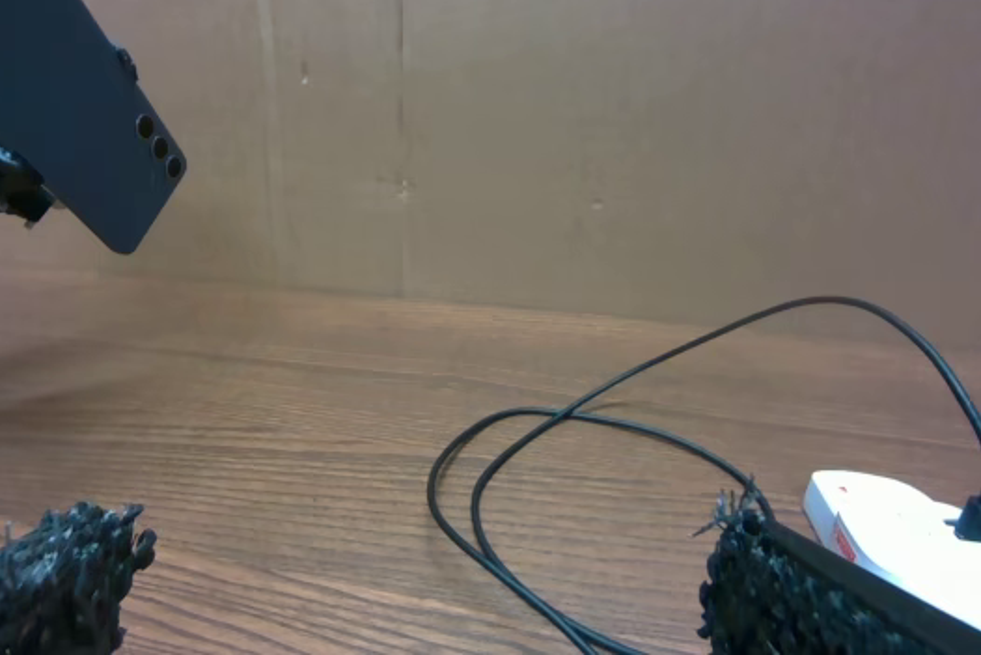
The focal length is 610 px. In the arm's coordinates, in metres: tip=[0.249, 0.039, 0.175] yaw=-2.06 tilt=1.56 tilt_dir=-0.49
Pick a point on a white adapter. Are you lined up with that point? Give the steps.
White adapter: at (877, 521)
Where the gripper would land, going straight down: below the image
Error right in the image ≈ 0.216 m
Error up in the image ≈ 0.150 m
Image right, in the arm's axes = (cos(yaw), sin(yaw)) = (cos(-2.06), sin(-2.06)) = (-0.470, -0.883)
Image up, in the arm's axes = (-sin(yaw), cos(yaw)) = (0.883, -0.470)
Move = error right · image right + error up · image up = 0.216 · (-0.470, -0.883) + 0.150 · (0.883, -0.470) = (0.031, -0.261) m
Target = tip + move = (0.249, 0.039) + (0.031, -0.261) = (0.280, -0.222) m
Length of the move = √(0.031² + (-0.261)²) = 0.263 m
Lined up (within 0.02 m)? 0.263 ≥ 0.02, so no
